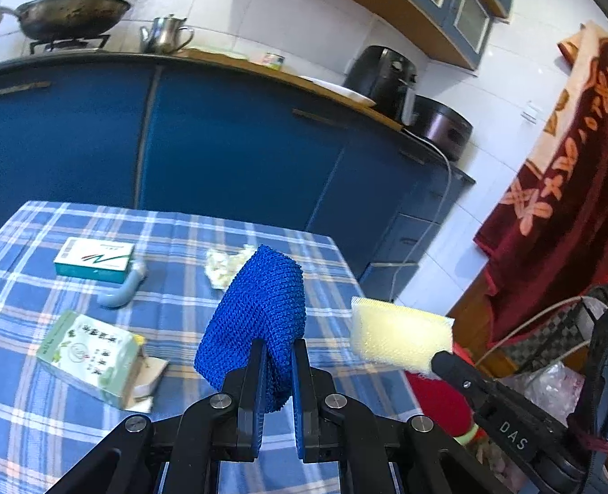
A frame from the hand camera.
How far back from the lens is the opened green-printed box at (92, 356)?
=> 15.1 cm or so.
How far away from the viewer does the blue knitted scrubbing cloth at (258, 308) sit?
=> Maybe 12.0 cm.
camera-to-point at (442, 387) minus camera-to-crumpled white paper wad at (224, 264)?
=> Something like 16.8 cm.
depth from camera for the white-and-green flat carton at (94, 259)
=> That's 23.4 cm.
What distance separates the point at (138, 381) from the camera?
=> Roughly 16.1 cm.
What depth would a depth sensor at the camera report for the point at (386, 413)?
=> Roughly 24.2 cm.
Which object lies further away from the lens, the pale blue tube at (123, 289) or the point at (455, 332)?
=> I'd go with the point at (455, 332).
